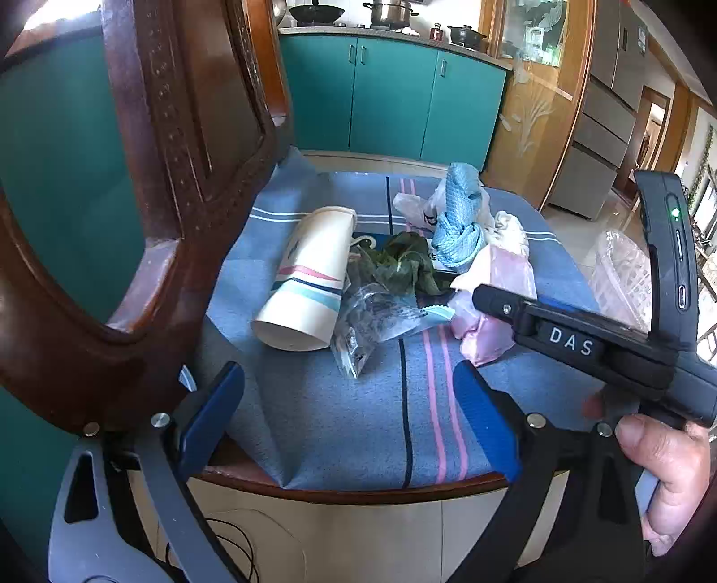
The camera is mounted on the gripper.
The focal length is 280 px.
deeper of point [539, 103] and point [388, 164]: point [388, 164]
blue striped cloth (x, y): [358, 412]
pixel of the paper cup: [309, 278]
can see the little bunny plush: nope
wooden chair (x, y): [148, 179]
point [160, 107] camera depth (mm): 92
